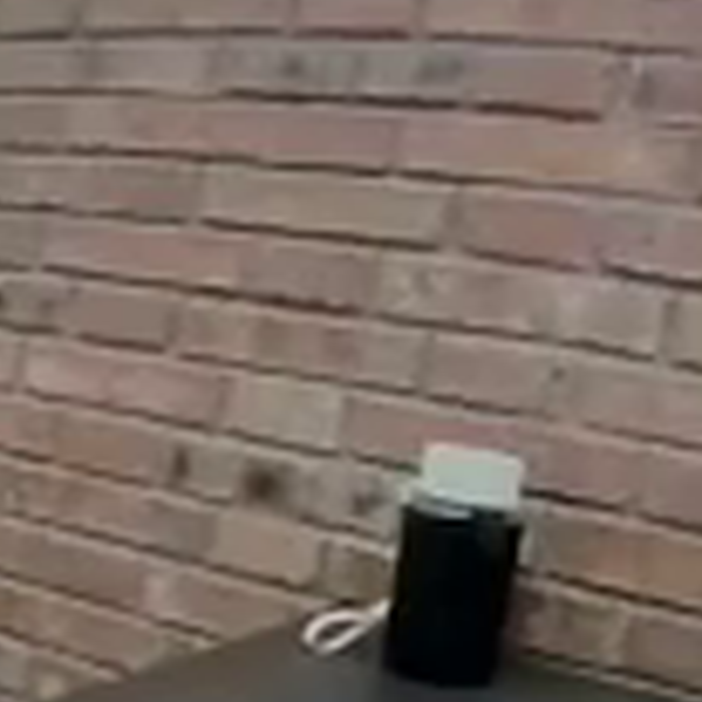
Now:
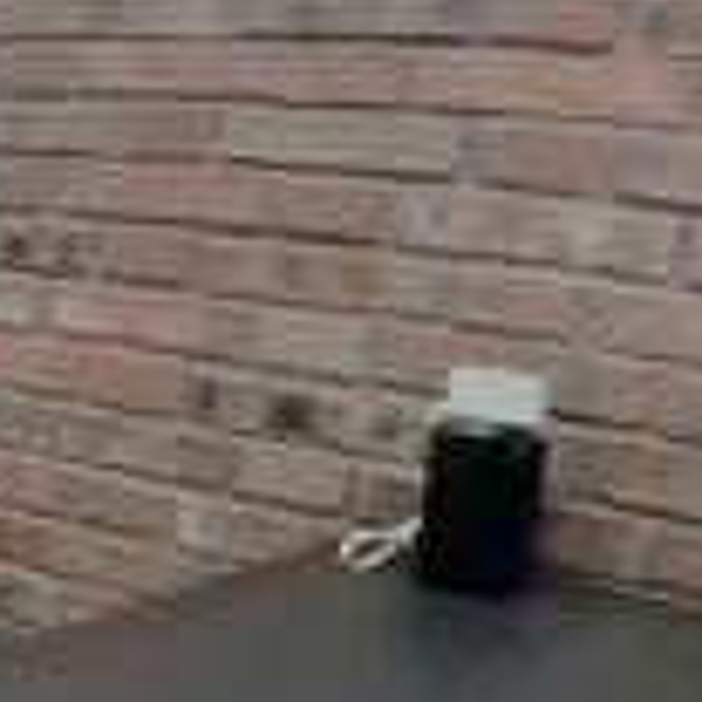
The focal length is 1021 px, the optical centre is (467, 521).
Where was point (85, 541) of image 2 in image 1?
[53, 607]
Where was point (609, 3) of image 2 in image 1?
[599, 68]
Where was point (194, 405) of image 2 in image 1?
[167, 471]
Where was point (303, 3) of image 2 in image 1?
[288, 62]
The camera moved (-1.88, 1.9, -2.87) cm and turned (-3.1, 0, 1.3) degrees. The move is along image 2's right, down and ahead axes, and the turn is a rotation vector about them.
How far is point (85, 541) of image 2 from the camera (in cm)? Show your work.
Match in image 1: (53, 607)
Lens distortion: too large to triangulate
Depth by eye ≈ 96.2 cm
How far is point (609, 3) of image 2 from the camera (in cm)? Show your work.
Match in image 1: (599, 68)
Lens distortion: too large to triangulate
Depth by eye ≈ 75.3 cm
